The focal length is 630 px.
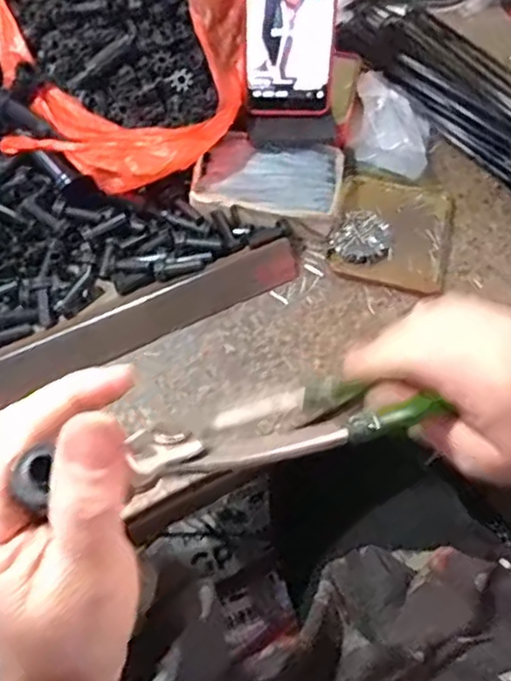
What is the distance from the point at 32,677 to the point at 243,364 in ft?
1.02

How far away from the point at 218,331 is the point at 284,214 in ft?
0.38

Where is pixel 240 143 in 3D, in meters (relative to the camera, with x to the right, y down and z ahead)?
(-0.013, -0.177, 0.555)

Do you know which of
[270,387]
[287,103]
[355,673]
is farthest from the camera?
[287,103]

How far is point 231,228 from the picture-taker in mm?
551

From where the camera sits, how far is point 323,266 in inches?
21.63

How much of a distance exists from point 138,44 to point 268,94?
4.79 inches

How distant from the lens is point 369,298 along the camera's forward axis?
0.54 metres

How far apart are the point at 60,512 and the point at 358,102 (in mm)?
508

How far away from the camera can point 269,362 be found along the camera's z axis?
0.51 m

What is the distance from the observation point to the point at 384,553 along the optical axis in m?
0.53

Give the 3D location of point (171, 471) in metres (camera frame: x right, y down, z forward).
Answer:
(-0.027, 0.042, 0.211)

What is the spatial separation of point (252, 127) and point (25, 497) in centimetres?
43.4

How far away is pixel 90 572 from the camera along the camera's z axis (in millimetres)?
192

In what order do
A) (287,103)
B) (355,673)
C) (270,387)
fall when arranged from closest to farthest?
1. (355,673)
2. (270,387)
3. (287,103)

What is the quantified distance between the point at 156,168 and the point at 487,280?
0.30m

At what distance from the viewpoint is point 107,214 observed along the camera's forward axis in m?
0.54

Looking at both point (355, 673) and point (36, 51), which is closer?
point (355, 673)

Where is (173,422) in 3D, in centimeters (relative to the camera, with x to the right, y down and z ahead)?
(-6.1, 6.0, 47.8)

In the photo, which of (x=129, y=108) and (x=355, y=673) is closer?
(x=355, y=673)

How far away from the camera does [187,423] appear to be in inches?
18.86

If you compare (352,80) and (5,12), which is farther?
(352,80)

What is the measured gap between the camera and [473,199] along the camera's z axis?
592 millimetres
